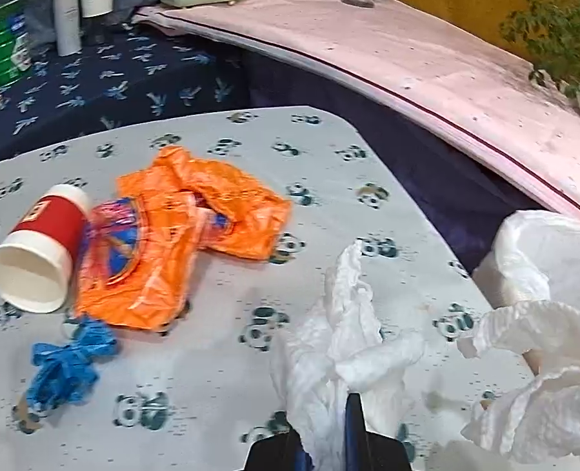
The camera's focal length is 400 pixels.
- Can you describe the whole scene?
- A gripper is holding a crumpled white plastic bag or tissue over a table with a pale, patterned cover. Other litter lies on the table, including a paper cup, orange packaging and a crumpled blue piece. Behind it are surfaces with dark blue and pink covers, and some green leaves show at the upper right.
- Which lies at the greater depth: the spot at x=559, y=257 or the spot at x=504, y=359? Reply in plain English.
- The spot at x=559, y=257 is the more distant one.
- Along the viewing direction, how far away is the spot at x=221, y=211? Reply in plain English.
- The spot at x=221, y=211 sits about 0.322 m away.
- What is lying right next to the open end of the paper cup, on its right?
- The crumpled orange packaging is just to the right of the cup.
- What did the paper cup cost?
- The photo doesn't show a price, so I can't tell what the cup cost.
